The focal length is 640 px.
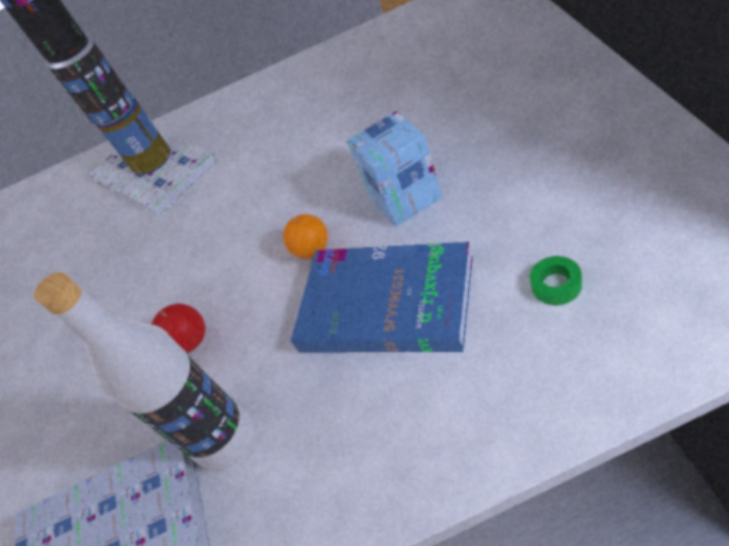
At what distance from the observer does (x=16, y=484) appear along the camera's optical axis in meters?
0.80

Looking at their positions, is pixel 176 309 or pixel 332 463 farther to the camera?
pixel 176 309

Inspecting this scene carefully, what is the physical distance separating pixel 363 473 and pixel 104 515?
0.28 metres

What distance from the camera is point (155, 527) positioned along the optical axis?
0.67 meters

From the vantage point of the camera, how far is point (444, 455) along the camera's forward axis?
0.66m

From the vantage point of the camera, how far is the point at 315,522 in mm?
654

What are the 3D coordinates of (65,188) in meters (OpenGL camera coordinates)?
(-0.529, 0.149, -1.169)

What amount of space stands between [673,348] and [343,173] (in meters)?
0.53

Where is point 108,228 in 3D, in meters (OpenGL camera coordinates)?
(-0.412, 0.072, -1.061)

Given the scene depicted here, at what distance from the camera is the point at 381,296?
2.535 ft

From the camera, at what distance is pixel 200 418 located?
65.1 centimetres

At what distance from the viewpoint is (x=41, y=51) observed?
36.14 inches

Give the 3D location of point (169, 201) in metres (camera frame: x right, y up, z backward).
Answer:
(-0.312, 0.114, -1.048)

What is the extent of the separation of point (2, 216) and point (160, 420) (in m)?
0.74

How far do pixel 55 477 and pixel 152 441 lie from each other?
127 mm

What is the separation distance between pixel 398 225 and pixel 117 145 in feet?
1.60

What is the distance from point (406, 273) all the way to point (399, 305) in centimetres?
4.8

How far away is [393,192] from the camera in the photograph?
0.83 meters

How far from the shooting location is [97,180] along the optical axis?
1.14 meters
